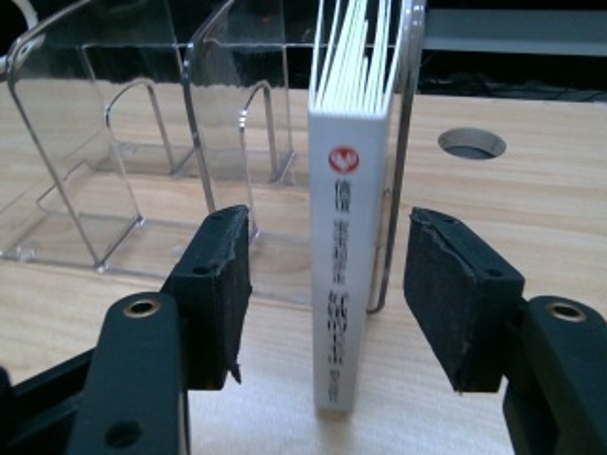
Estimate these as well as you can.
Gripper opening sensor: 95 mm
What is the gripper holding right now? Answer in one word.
Nothing

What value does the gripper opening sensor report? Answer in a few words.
95 mm

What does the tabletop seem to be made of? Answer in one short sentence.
It seems to be made of light-coloured wood or a wood-look laminate.

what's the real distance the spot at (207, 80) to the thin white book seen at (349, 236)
101 mm

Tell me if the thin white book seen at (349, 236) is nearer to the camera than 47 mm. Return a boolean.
False

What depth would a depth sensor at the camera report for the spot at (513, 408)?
70 mm

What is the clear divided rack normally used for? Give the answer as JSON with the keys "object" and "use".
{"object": "clear divided rack", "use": "keeping books or files upright"}

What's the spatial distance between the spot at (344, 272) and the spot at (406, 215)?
159 mm

